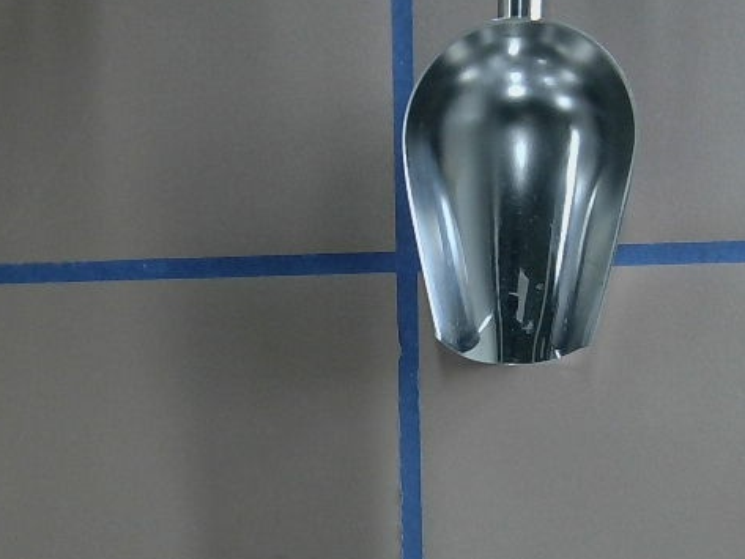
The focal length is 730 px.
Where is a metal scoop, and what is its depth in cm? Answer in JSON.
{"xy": [518, 227], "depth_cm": 31.5}
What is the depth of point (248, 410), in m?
0.349
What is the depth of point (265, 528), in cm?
34.7
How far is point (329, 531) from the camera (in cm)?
34.6
